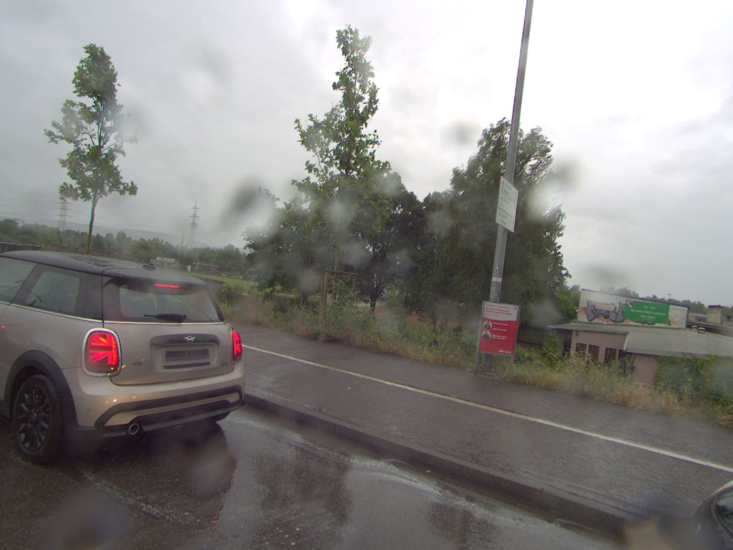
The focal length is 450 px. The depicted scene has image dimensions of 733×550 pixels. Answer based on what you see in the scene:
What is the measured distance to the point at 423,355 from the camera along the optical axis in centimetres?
886

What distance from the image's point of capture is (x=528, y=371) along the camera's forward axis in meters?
7.48

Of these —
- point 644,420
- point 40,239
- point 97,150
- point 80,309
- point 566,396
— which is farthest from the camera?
point 40,239

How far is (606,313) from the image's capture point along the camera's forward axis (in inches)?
1995

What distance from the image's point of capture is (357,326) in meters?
9.65

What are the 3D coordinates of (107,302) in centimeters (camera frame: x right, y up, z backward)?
(-192, -20, -333)

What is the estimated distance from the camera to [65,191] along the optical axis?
1728cm

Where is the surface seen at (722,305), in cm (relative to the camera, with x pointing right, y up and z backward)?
(4079, -343, -5223)

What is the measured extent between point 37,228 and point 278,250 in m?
27.2

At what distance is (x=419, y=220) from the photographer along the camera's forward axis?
129 ft

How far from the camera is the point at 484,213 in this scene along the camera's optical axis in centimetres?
3470

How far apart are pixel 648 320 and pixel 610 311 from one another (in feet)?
11.7

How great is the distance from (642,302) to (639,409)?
49508 millimetres

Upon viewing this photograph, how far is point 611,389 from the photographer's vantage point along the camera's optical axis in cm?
723

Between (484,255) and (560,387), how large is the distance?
2915 cm

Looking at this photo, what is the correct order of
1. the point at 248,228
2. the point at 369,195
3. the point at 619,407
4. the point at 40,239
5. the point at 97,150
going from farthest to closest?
the point at 248,228
the point at 40,239
the point at 97,150
the point at 369,195
the point at 619,407

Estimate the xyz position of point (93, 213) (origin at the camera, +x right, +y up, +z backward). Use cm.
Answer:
(-1040, 224, -1715)

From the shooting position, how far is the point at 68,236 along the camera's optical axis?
21.0 meters

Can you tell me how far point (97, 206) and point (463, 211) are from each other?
2653cm

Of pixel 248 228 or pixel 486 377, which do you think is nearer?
pixel 486 377

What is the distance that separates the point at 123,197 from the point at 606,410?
16902mm

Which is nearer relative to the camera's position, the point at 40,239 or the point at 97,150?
the point at 97,150
